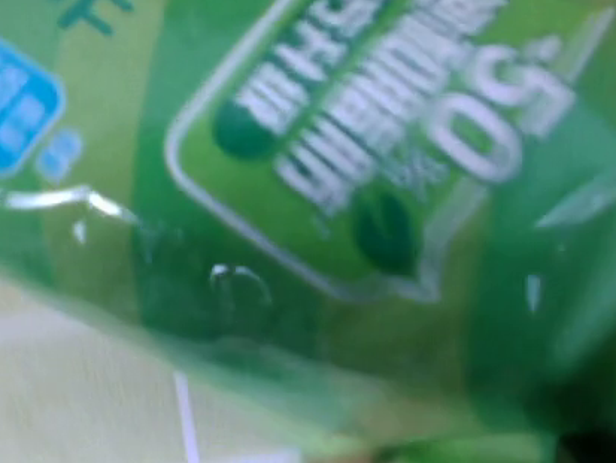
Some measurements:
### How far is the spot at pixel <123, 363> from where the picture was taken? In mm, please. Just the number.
224

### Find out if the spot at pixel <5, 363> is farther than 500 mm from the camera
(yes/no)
No

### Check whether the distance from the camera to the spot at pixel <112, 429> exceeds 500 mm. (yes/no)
No

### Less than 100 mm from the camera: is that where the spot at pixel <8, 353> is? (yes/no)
No

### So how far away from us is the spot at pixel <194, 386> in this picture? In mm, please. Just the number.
226

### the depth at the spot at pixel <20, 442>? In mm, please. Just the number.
225

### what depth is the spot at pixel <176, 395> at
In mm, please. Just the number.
226

